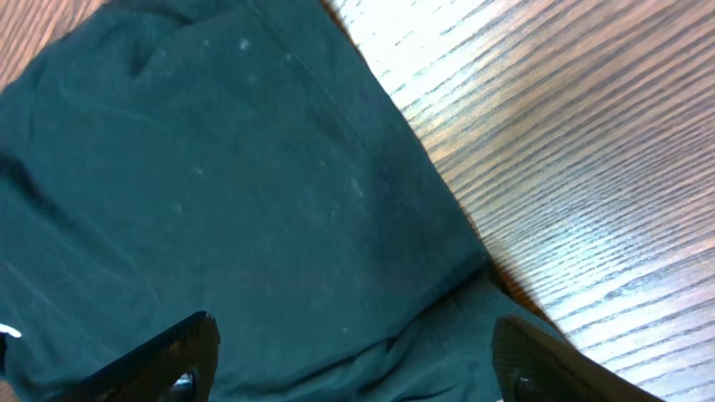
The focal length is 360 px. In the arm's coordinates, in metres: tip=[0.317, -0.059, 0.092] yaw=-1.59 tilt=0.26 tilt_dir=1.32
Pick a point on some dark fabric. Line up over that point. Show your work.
Dark fabric: at (225, 189)
Where the gripper would land: (404, 199)
Offset right in the picture ≈ -0.105 m
Offset up in the picture ≈ -0.004 m
Picture right, in the arm's axes = (cos(yaw), sin(yaw)) = (cos(-1.59), sin(-1.59)) = (-0.019, -1.000)
Picture up, in the arm's axes = (-sin(yaw), cos(yaw)) = (1.000, -0.019)
Move = offset right × picture right + offset up × picture up = -0.105 × (-0.019, -1.000) + (-0.004) × (1.000, -0.019) = (-0.002, 0.105) m
New position = tip + move = (0.317, -0.059) + (-0.002, 0.105) = (0.315, 0.046) m
Distance to move = √((-0.002)² + 0.105²) = 0.105 m
Lined up before the move (within 0.02 m)? 0.105 ≥ 0.02, so no
